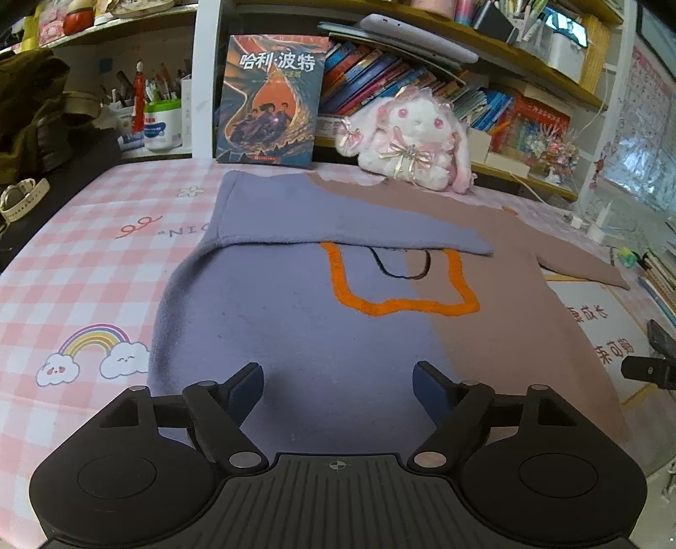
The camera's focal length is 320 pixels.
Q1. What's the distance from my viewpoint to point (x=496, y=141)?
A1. The camera is 61.1 centimeters from point (x=496, y=141).

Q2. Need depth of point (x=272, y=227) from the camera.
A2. Looks like 29.8 centimeters.

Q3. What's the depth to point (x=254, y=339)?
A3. Looks like 20.1 centimeters.

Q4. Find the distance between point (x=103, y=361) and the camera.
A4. Approximately 17.0 centimeters.

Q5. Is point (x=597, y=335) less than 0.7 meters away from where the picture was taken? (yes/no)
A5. yes

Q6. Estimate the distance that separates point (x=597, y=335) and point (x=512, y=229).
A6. roughly 20.6 centimeters

